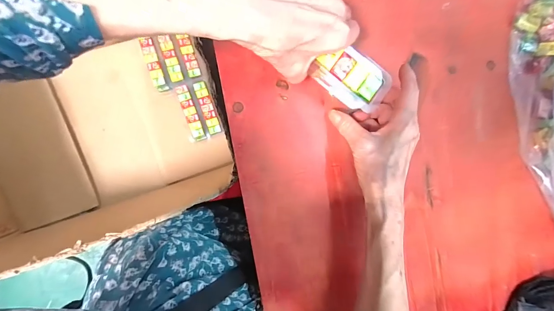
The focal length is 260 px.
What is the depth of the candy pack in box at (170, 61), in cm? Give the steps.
Endpoints: (162, 35), (178, 81)
Real span ~ 10.9 cm
Span in pixels = sqrt((178 - 162)**2 + (81 - 35)**2) = 49 px
Distance = focal length * real span / span in pixels = 260 * 10.9 / 49 = 57.8 cm
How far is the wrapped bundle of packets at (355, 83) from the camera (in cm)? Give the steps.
Endpoints: (318, 56), (381, 102)
Real span ~ 7.7 cm
Span in pixels = sqrt((381 - 318)**2 + (102 - 56)**2) = 78 px
Distance = focal length * real span / span in pixels = 260 * 7.7 / 78 = 25.7 cm
